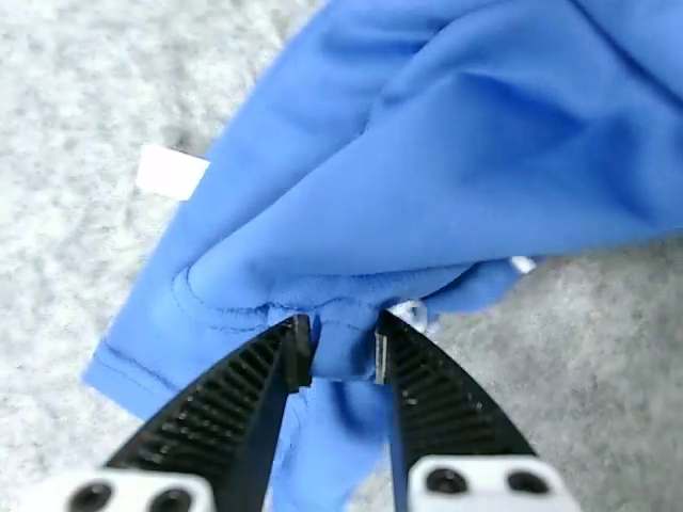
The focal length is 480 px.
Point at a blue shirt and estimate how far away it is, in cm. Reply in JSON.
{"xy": [427, 139], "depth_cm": 13.1}
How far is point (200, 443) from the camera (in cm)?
8.6
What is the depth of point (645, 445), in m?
0.159
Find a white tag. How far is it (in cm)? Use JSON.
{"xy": [171, 171], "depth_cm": 15.8}
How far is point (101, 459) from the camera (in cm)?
17.9
